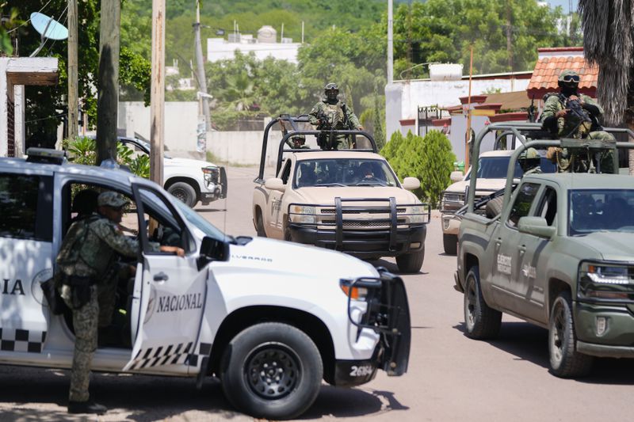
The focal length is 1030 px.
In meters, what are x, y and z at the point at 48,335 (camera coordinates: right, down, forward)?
(-1.81, 0.84, 6.95)

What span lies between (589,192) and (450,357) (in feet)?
6.51

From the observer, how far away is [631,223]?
9070 mm

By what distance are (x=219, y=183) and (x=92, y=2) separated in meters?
7.06

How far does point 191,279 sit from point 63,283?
0.84 metres

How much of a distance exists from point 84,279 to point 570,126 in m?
7.12

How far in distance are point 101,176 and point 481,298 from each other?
15.6ft

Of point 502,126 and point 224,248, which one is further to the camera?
point 502,126

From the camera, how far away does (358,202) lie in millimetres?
14570

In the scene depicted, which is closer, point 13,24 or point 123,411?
point 13,24

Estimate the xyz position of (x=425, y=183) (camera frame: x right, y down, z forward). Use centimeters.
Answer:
(297, -76, 2833)

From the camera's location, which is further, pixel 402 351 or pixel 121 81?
pixel 121 81

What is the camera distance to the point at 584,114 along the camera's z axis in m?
12.0

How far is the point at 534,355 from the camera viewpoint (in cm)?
984

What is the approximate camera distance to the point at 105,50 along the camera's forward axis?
12875 millimetres

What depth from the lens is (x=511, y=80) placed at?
1852 inches

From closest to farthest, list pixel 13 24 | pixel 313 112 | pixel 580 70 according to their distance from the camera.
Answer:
1. pixel 13 24
2. pixel 313 112
3. pixel 580 70

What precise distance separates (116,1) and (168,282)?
6922mm

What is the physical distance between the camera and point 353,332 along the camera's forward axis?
712 centimetres

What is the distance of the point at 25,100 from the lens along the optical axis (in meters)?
29.0

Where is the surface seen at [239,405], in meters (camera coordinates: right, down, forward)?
(-0.53, 1.34, 7.10)

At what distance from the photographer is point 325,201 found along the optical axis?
14508 millimetres

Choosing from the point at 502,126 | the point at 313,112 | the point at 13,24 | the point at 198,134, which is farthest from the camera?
the point at 198,134
